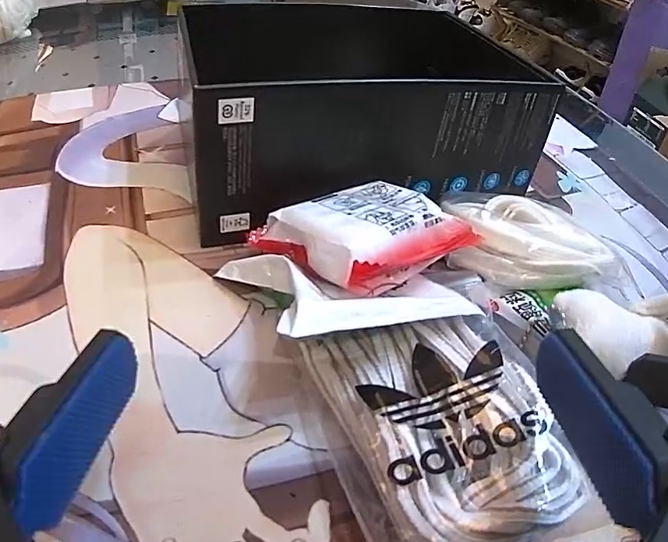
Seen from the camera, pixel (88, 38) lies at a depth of 38 centimetres.
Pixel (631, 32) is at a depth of 113 centimetres.
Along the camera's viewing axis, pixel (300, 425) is 15 centimetres out.
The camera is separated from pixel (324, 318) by 14 centimetres.
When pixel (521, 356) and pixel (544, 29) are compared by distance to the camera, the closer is pixel (521, 356).
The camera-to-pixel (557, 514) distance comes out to 11 centimetres.
